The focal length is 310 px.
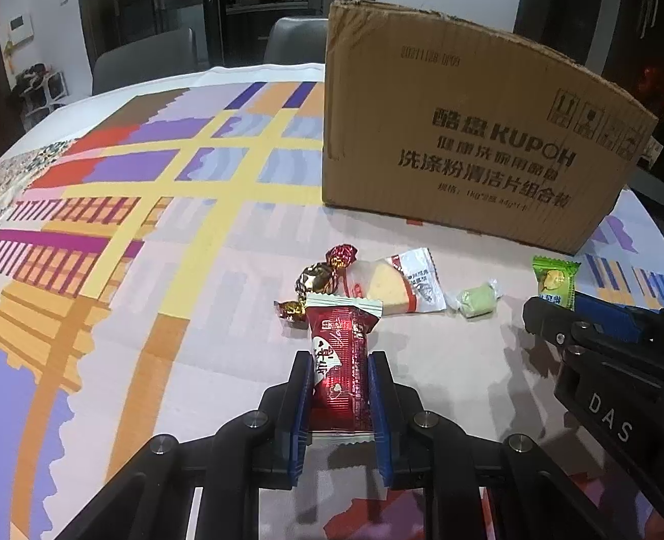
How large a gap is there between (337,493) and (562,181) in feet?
0.78

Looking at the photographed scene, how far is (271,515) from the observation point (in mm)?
111

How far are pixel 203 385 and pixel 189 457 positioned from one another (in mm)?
94

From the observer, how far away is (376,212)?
23.9 centimetres

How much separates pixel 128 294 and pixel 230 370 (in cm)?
9.9

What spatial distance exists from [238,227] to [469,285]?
0.563 feet

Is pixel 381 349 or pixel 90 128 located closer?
pixel 381 349

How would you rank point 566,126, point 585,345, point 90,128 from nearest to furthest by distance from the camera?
1. point 585,345
2. point 566,126
3. point 90,128

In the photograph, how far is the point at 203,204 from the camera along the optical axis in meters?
0.24

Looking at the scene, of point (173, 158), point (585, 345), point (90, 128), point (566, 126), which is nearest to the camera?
point (585, 345)

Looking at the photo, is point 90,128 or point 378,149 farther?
point 90,128

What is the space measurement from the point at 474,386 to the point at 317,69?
601 mm

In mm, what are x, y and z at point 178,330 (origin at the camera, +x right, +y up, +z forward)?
(-94, -36, 172)

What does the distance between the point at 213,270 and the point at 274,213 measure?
2.64 inches

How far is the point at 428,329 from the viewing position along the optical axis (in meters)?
0.18

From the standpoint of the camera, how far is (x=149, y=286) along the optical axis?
0.19m

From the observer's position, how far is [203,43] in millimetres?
1186

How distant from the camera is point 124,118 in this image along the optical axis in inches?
16.23

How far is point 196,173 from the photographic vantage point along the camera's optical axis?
27.7 cm

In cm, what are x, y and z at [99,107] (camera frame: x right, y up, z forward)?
(-53.3, 37.7, 49.8)

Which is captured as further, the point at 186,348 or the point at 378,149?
the point at 378,149

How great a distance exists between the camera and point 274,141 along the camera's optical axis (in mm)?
313

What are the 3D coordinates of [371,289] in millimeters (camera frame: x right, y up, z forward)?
(23, -11, 182)
